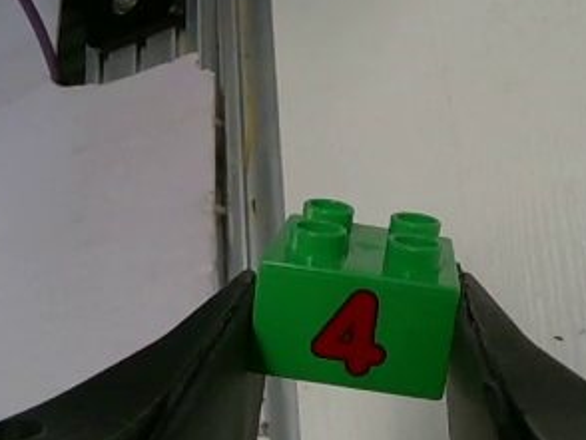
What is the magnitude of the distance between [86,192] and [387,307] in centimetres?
37.5

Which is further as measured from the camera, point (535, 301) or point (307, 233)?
point (535, 301)

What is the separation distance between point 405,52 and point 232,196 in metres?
0.117

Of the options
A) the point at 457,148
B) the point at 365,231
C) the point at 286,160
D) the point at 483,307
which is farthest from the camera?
the point at 286,160

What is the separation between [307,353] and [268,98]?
30.5cm

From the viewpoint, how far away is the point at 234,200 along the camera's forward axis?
1.363 feet

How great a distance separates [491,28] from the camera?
1.153 feet

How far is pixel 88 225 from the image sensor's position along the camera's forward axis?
0.463 m

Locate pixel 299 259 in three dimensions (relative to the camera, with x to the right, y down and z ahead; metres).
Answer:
(0.001, 0.006, 0.126)

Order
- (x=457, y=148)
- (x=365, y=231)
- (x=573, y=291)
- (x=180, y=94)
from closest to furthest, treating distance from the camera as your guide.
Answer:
(x=365, y=231) → (x=573, y=291) → (x=457, y=148) → (x=180, y=94)

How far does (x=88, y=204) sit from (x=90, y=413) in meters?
0.395

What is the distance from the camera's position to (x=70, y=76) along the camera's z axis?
19.90 inches

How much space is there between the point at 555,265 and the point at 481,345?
22.3cm

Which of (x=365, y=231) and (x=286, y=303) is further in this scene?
(x=365, y=231)

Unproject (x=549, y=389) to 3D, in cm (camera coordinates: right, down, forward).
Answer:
(3.0, 2.0, 8.8)

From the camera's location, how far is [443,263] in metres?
0.132

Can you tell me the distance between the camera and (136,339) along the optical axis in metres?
0.421

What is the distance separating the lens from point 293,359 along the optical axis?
0.127 m

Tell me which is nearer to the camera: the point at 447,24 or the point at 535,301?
the point at 535,301

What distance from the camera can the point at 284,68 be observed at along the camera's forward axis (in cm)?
41.5

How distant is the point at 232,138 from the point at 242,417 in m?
0.315

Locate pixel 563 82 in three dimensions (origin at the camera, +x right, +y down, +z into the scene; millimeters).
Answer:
(117, -60, 326)

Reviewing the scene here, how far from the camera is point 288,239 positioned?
0.131 meters
